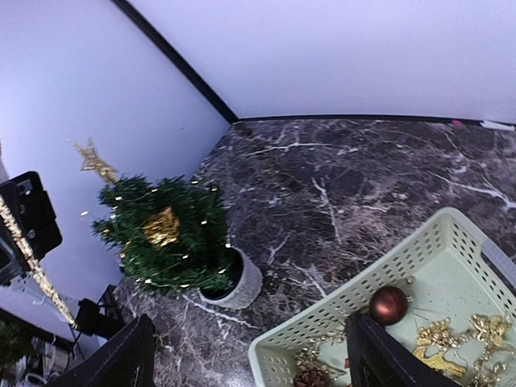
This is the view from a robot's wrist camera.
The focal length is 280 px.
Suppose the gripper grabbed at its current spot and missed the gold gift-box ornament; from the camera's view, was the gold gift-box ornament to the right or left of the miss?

left

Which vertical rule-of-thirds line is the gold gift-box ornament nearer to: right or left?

left

